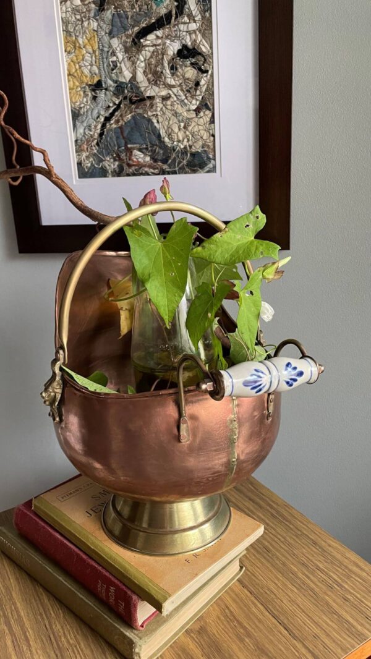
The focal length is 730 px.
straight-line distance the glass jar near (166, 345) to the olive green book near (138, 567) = 22.1 cm
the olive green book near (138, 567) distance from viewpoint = 71.3 cm
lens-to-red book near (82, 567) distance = 73.8 cm
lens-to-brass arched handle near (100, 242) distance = 68.4 cm
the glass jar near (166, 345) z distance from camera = 75.4 cm
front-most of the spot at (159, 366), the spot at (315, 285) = the spot at (159, 366)
